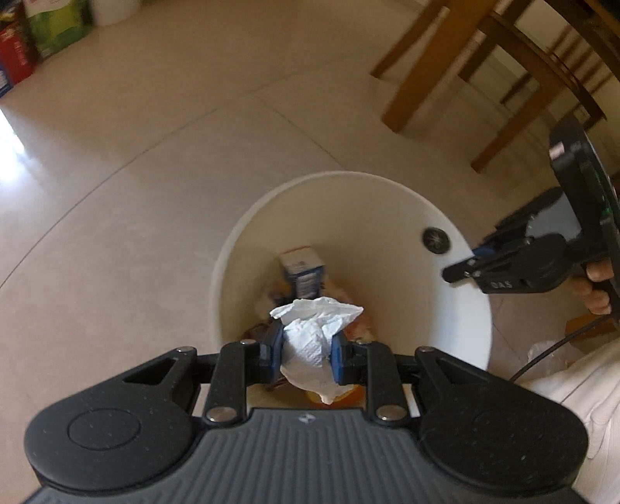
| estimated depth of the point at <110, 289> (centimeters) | 37.8 |
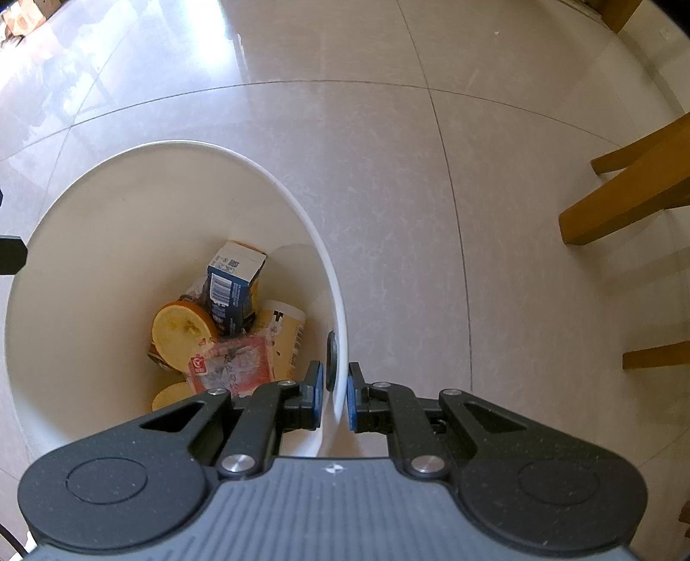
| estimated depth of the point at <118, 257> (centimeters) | 21.0 |
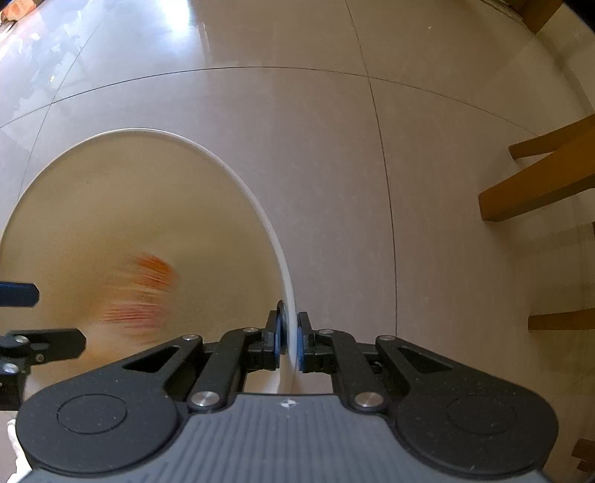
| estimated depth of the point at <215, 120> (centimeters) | 42.9 |
